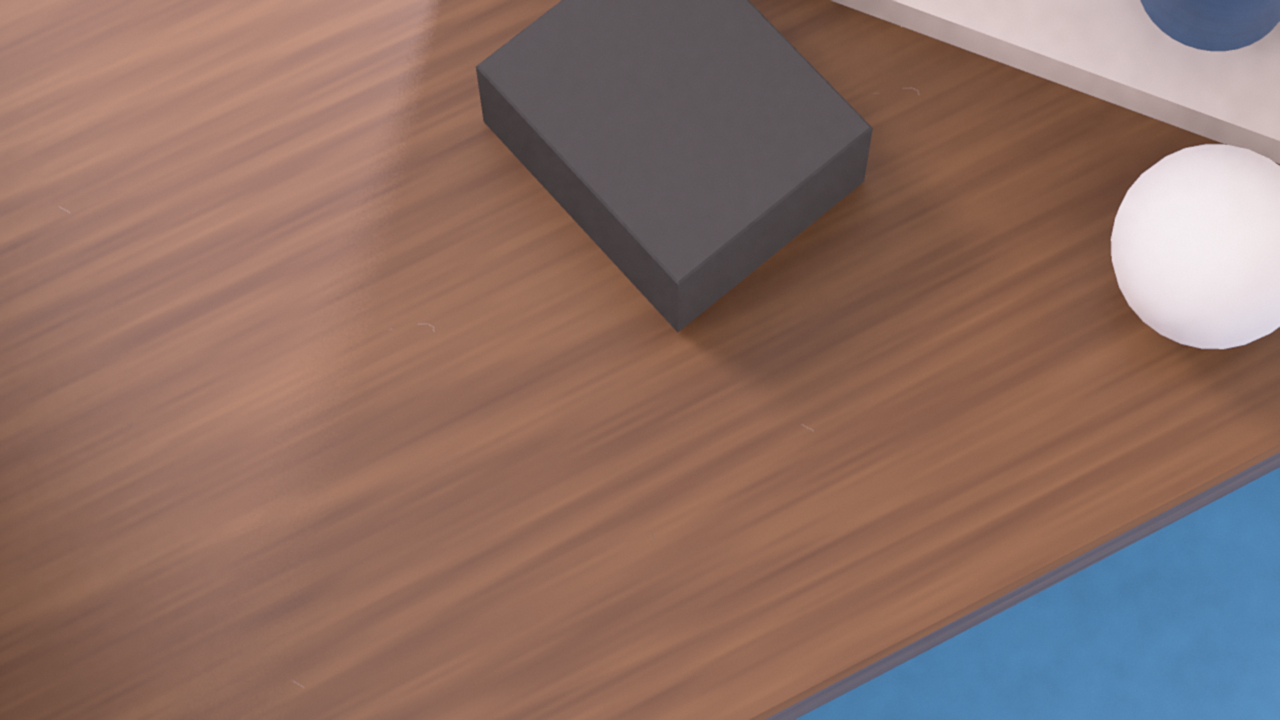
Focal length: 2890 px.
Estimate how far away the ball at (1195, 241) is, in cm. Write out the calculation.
Physical size ≈ 6.4 cm
Edges: (1195, 146), (1195, 346)
Apparent size = 346 - 146 = 200 px
Depth = focal length * physical size / apparent size = 2890 * 6.4 / 200 = 92.5 cm
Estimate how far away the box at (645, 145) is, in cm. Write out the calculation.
Physical size ≈ 9.3 cm
Edges: (570, 215), (774, 27)
Apparent size = sqrt((774 - 570)^2 + (215 - 27)^2) = 277 px
Depth = focal length * physical size / apparent size = 2890 * 9.3 / 277 = 97.0 cm
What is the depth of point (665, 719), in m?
0.927
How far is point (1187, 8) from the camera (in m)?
0.959
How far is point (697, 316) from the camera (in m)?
0.972
